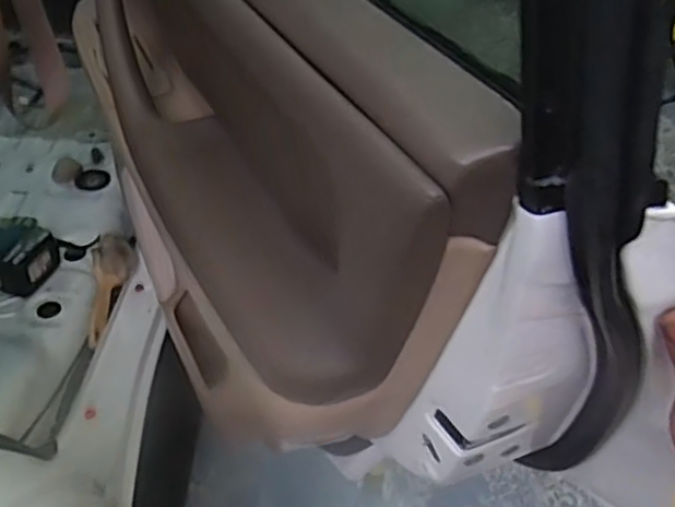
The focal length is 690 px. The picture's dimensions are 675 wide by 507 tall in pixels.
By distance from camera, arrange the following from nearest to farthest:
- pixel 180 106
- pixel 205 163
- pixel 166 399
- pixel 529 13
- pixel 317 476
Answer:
pixel 529 13 < pixel 205 163 < pixel 180 106 < pixel 166 399 < pixel 317 476

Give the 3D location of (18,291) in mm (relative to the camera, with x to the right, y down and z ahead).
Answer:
(-507, 60, 1099)

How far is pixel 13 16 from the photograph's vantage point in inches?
41.58

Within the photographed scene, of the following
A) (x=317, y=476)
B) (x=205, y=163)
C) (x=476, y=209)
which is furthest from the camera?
(x=317, y=476)

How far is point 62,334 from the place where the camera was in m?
1.064

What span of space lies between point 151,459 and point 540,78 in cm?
90.4

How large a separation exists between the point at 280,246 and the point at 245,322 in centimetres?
5.7

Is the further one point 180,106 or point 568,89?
point 180,106

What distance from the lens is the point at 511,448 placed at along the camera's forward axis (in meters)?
0.477

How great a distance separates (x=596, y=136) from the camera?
246mm

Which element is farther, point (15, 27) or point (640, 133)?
point (15, 27)

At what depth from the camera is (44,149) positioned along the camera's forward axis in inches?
53.21

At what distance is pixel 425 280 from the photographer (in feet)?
1.138

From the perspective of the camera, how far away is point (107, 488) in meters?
0.925

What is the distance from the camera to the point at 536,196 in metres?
0.275

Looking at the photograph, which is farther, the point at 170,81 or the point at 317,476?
the point at 317,476

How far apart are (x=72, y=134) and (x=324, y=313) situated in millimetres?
1129

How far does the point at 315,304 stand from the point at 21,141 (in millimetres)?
1136

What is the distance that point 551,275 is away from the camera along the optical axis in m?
0.303

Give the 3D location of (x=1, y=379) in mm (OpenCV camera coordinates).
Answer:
(-469, 176, 967)

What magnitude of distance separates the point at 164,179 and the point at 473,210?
1.126ft

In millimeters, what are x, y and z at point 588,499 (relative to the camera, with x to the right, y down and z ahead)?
(530, 521, 1465)

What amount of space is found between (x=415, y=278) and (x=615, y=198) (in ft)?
0.369
